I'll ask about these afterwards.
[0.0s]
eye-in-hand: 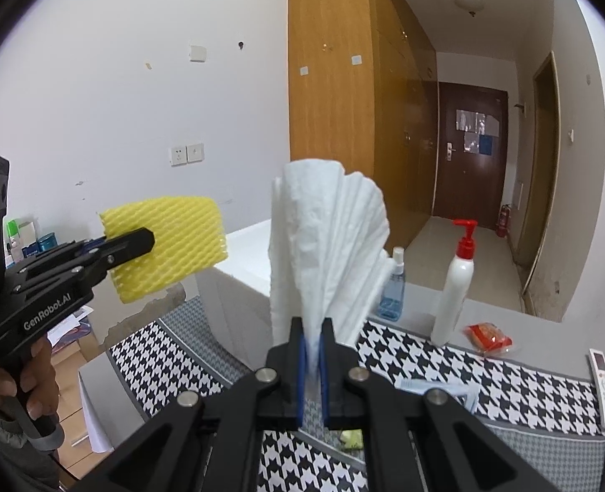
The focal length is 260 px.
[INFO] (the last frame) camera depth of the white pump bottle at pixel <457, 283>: 30 cm
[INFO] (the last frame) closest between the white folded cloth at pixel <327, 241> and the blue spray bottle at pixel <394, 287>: the white folded cloth
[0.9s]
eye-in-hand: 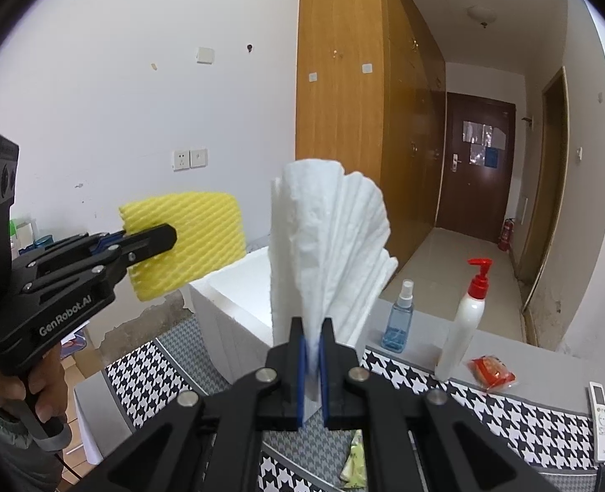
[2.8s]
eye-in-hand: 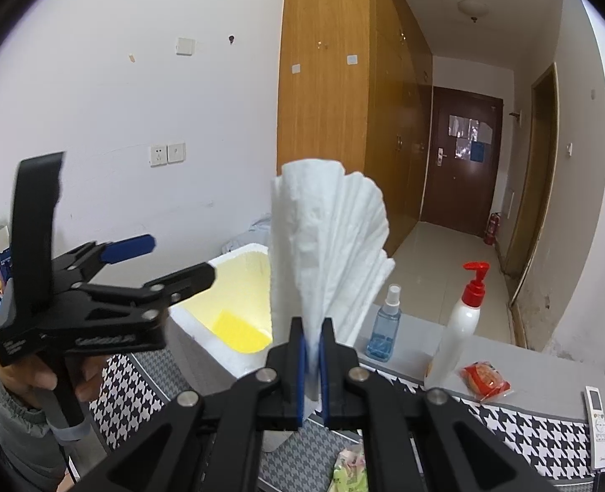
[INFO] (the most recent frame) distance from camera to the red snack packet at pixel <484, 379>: 27 cm
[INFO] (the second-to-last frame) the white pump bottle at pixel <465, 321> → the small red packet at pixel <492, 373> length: 13 cm
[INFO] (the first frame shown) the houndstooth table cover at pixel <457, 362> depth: 31 cm
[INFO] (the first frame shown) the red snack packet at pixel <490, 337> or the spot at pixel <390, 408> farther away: the red snack packet at pixel <490, 337>
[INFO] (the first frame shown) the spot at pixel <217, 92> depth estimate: 109 cm
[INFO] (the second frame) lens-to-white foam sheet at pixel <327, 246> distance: 11 cm
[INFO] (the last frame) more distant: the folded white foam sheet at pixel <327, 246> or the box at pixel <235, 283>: the box
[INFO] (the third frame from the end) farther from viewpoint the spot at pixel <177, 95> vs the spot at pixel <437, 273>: the spot at pixel <437, 273>
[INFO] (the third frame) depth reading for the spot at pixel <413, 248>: 260 cm
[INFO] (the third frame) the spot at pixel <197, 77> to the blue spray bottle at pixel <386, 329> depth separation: 59 cm
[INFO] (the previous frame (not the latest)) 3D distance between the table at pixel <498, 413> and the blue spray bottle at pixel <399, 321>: 23 cm
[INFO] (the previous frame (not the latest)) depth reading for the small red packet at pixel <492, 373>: 28 cm
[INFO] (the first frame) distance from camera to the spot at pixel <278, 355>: 9 cm
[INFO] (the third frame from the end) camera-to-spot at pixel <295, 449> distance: 22 cm
